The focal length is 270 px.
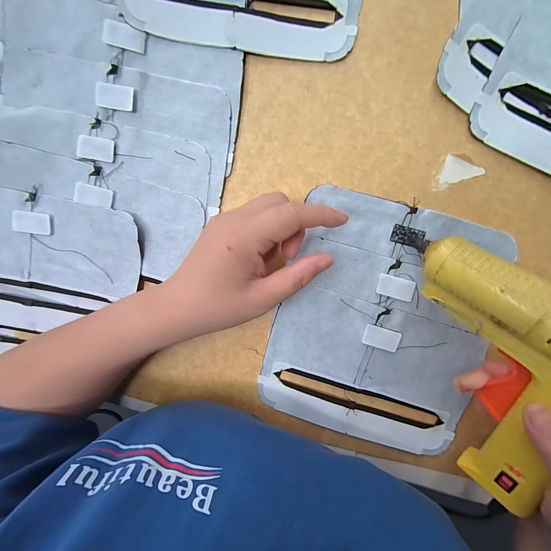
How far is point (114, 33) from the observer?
0.739 feet

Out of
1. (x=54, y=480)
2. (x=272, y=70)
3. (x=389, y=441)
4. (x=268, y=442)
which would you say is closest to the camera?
(x=54, y=480)

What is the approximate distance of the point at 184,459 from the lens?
18.0 centimetres

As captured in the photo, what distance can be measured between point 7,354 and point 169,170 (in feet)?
0.684

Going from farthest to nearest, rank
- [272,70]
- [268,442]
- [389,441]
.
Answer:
1. [389,441]
2. [272,70]
3. [268,442]

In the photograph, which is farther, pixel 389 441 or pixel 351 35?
pixel 389 441

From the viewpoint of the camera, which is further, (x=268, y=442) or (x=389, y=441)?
(x=389, y=441)

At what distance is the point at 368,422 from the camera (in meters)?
0.265

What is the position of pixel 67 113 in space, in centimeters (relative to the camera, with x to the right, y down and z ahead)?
(-18.1, -14.1, 23.4)

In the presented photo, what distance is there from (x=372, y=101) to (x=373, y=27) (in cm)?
5.9

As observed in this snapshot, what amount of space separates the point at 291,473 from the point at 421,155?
0.916 feet

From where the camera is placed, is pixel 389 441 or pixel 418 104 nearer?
pixel 418 104

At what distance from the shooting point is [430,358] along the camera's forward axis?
0.831 ft

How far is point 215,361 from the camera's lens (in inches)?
10.61

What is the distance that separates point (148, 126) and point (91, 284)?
6.03 inches

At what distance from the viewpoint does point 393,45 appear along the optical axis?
228 millimetres

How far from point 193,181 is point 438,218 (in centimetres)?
22.3

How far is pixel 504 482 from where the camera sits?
7.86 inches

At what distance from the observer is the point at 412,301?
0.809 feet

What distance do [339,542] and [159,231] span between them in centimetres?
26.8

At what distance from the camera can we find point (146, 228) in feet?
0.814

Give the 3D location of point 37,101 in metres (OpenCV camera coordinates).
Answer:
(-0.209, -0.153, 0.236)

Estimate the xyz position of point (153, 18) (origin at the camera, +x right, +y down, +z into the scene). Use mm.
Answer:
(-101, -214, 224)
